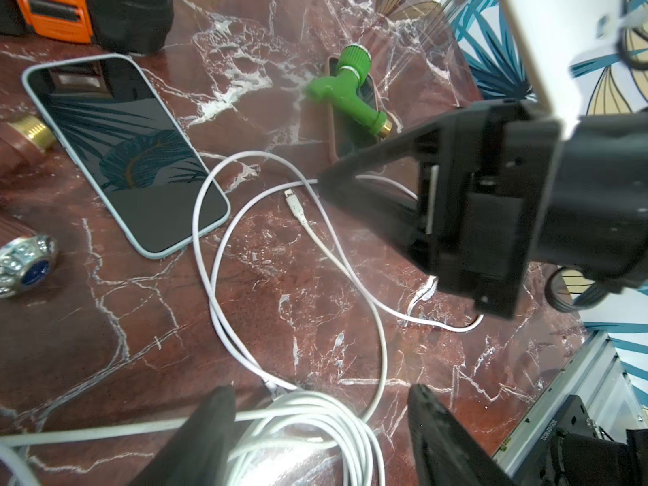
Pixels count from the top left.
What's the depth of the surface at (64, 61) in this frame? [mm] Reply in plain English.
Answer: 192 mm from the camera.
Under 400 mm from the camera, the surface at (446, 34)?
Answer: nope
I want to know how far the surface at (446, 34) is from the surface at (284, 26). [mm] Reply in plain English.
Answer: Around 424 mm, point to point.
What's the z-distance of the surface at (424, 314) from the camera? [mm] Reply in plain English.
Answer: Roughly 314 mm.
Depth reading at the surface at (104, 259)? [mm] Reply in plain English.
Answer: The surface at (104, 259) sits about 181 mm away.
In the actual world, the surface at (104, 259) is how far from the surface at (424, 314)? [mm] Reply in plain English.
Answer: approx 302 mm
